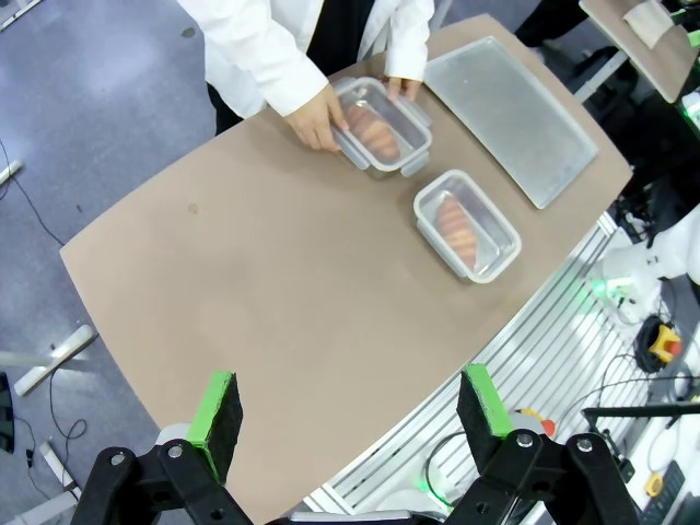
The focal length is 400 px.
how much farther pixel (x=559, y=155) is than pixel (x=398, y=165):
0.13 metres
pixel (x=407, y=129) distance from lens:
0.69 metres
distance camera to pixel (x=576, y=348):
0.75 metres
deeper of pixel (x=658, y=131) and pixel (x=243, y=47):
pixel (x=658, y=131)
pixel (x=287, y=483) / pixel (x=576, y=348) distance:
0.65 metres
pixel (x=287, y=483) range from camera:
0.53 metres
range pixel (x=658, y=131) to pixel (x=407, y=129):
1.55 metres
